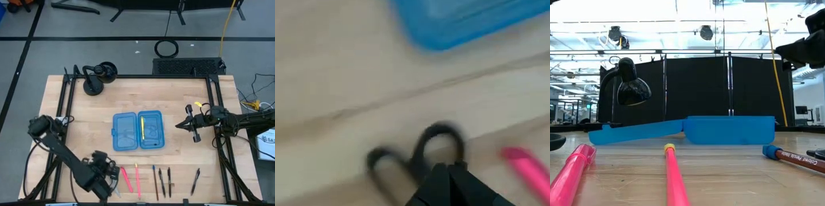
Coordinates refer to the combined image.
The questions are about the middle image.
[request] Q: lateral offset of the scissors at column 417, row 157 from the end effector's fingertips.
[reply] Just about 12 millimeters left.
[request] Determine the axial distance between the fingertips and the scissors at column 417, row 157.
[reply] Still 64 millimeters.
